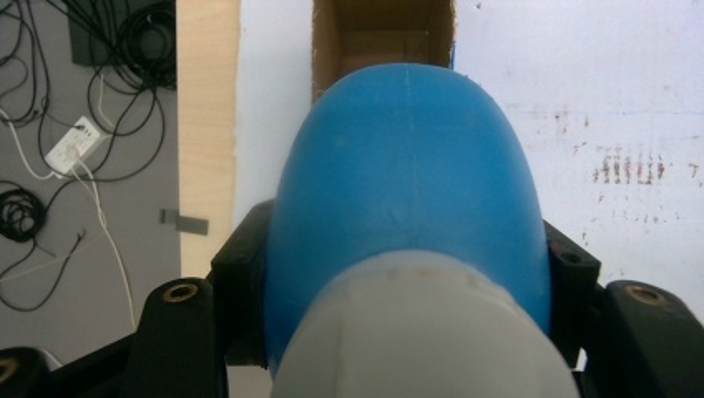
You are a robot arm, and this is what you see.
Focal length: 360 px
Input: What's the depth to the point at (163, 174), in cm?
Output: 119.8 cm
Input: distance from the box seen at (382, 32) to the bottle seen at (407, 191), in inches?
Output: 15.0 in
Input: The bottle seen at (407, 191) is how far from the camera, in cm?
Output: 7.0 cm
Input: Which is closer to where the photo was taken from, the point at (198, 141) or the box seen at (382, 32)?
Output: The box seen at (382, 32)
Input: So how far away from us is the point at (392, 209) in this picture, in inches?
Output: 2.7 in
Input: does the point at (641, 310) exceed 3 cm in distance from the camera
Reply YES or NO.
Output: YES
